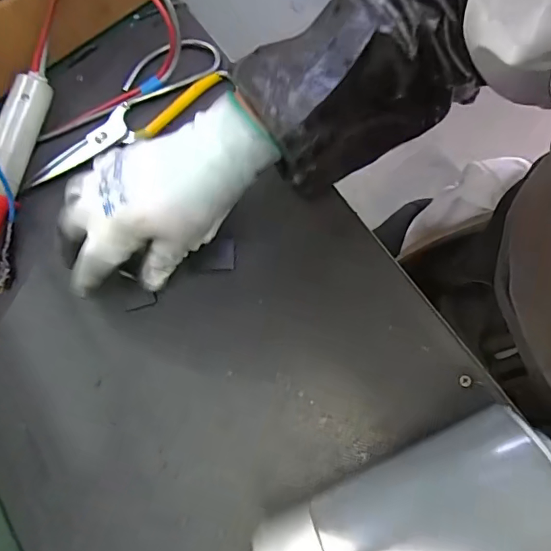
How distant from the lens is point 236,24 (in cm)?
185.6

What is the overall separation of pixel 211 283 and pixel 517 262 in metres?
0.211

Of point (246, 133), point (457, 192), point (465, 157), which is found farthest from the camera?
point (465, 157)

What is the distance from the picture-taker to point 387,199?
108.5 centimetres

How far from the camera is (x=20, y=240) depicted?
394mm

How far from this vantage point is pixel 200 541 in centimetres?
31.8

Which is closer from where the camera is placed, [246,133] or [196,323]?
[246,133]

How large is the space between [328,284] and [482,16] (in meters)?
0.190

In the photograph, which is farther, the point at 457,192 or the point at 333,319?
the point at 457,192

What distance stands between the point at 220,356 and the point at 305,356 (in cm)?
6.4

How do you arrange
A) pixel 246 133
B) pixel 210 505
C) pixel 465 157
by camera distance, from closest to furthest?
pixel 246 133
pixel 210 505
pixel 465 157

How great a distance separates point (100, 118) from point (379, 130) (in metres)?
0.245

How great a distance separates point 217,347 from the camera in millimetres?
356

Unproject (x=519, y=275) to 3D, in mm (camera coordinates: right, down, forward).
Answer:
(137, 0, 263)

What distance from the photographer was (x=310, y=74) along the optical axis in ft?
0.901

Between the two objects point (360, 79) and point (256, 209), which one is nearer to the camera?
point (360, 79)

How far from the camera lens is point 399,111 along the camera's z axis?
324mm

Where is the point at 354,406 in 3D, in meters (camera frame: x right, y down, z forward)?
(0.056, 0.093, 0.333)

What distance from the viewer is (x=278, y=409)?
337mm

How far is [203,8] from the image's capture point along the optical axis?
5.729 ft

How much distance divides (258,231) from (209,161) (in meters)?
0.091

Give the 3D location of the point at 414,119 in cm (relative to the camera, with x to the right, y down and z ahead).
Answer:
(9.9, -11.1, 33.5)

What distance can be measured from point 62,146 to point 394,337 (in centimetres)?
32.1
